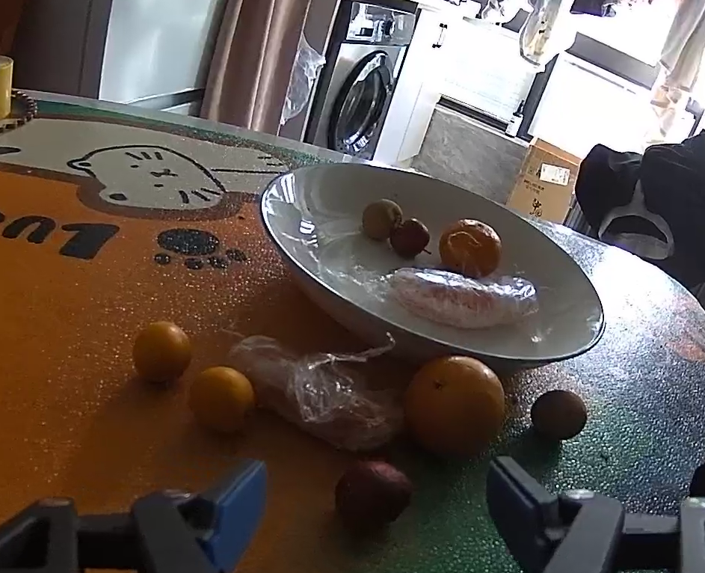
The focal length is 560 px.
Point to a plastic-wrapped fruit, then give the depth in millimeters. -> (x=324, y=395), 196 millimeters
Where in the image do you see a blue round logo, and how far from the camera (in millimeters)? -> not found
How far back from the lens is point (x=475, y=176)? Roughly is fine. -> 2766 millimeters
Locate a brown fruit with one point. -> (x=560, y=413)
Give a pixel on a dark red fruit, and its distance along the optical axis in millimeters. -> (x=374, y=496), 174 millimeters
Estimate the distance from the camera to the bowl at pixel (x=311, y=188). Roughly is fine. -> 343 millimeters
